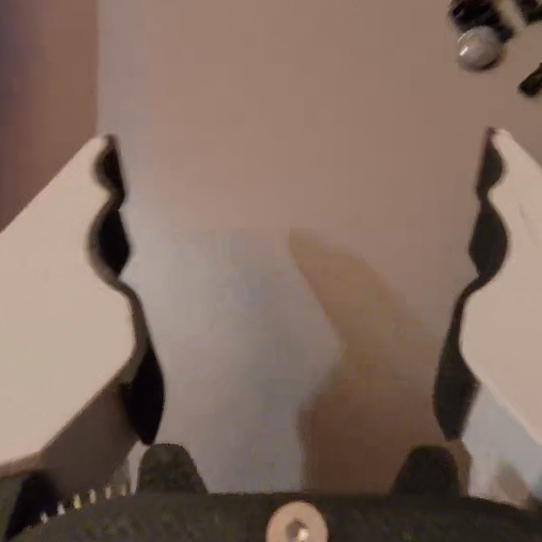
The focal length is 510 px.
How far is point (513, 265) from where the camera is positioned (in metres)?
0.087

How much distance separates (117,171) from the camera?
0.125 metres

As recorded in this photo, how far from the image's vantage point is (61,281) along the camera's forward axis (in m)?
0.089

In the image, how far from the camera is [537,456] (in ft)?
0.212

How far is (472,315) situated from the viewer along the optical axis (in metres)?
0.079

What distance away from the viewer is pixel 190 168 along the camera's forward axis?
20.3 cm

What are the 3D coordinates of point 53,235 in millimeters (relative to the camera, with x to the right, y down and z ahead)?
(-40, -8, 98)

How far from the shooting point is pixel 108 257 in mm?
100

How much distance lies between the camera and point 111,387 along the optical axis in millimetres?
73

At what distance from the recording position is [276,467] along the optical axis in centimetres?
17.2

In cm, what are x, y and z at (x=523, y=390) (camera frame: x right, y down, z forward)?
(3.4, 1.5, 7.0)
